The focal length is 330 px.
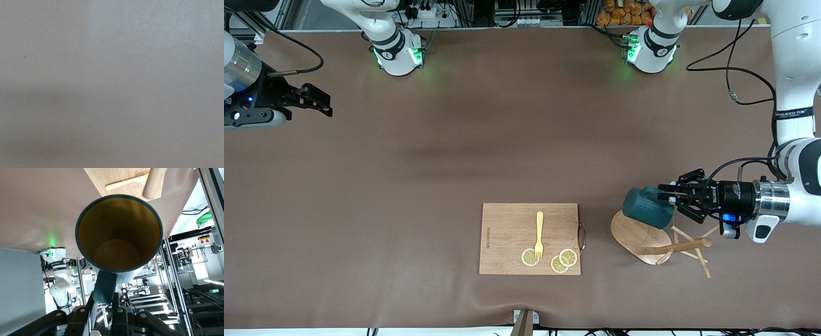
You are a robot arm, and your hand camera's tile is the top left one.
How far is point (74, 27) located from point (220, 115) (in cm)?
30.7

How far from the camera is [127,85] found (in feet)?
1.927

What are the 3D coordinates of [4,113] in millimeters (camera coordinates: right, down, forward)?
(-197, 55, 592)

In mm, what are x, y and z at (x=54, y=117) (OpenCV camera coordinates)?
(-106, 63, 593)

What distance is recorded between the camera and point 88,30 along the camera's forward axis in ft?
1.892

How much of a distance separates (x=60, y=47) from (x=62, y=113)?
11.7 centimetres

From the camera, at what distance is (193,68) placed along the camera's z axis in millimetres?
584

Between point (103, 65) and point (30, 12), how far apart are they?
6.12 inches

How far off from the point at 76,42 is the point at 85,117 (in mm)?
136

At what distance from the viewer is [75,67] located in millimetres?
584

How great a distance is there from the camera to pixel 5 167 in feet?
1.981

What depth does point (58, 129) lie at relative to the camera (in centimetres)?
59.6

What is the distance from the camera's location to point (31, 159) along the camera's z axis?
1.976 ft

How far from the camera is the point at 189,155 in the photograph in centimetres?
60.2

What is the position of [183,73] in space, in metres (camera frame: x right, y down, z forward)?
(0.126, -0.018, 0.585)

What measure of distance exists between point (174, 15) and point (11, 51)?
29.1cm

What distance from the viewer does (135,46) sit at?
1.902 ft

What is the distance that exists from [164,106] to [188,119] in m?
0.050
